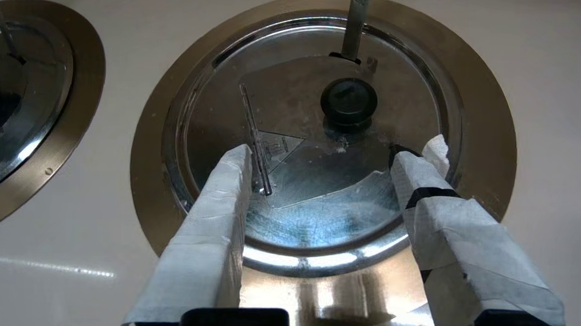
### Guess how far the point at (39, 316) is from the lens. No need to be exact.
220 mm

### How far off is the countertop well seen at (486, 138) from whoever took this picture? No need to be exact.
227 mm

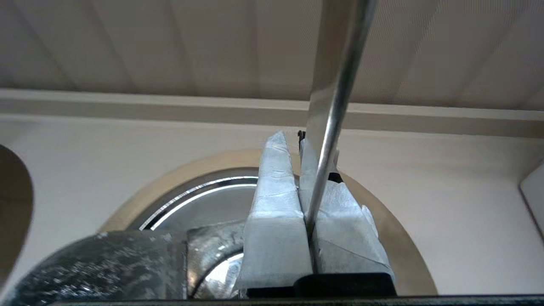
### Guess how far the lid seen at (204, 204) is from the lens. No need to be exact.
263 mm

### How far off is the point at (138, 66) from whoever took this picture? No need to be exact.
311 mm

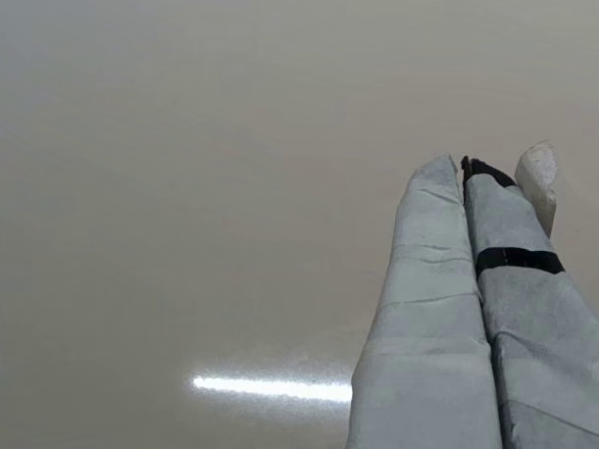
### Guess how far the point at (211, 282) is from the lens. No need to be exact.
235 mm

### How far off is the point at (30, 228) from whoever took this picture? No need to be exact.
262 mm

